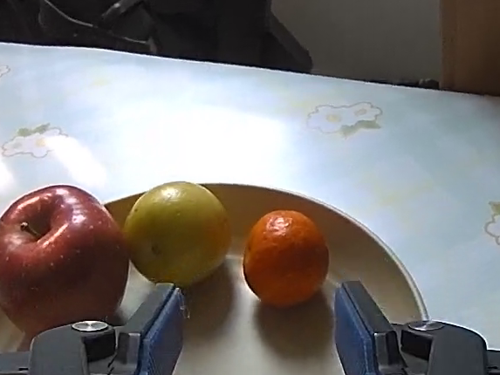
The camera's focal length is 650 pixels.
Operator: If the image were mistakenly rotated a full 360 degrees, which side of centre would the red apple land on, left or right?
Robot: left
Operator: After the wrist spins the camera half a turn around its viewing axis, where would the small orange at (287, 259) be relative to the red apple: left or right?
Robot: left
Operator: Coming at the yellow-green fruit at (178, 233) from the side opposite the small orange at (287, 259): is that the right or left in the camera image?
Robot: left
